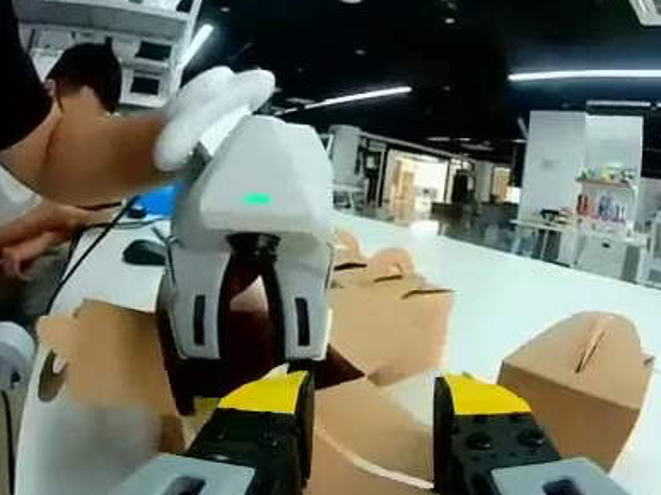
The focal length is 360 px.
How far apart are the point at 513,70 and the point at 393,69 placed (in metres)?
1.606

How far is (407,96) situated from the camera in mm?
4825

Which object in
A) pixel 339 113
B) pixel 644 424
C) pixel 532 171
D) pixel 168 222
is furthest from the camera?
pixel 339 113

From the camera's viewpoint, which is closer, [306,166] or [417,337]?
[306,166]

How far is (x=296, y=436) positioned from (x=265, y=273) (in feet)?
0.411

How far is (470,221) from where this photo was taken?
16.119 ft

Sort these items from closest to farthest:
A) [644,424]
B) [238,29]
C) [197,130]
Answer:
[197,130]
[644,424]
[238,29]

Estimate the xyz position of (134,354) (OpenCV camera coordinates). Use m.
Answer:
(-0.101, 0.056, 0.160)

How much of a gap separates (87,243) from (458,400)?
731 millimetres

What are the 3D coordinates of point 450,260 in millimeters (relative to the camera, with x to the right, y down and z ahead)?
(309, 37, 901)

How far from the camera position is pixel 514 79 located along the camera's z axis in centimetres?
356.4

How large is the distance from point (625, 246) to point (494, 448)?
10.462ft

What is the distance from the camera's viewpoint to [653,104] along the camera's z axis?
2.917 meters

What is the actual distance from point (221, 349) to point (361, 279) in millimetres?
187

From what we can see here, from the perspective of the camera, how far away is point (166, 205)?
106.2cm

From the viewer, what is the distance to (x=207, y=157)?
13.2 centimetres

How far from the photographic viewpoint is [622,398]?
134mm

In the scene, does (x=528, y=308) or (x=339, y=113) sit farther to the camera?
(x=339, y=113)

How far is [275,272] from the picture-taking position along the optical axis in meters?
0.193

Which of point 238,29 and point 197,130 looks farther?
point 238,29

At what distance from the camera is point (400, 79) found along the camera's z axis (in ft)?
15.068

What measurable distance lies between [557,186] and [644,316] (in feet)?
14.890

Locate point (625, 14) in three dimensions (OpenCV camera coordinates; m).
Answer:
(2.255, -1.765, 1.620)
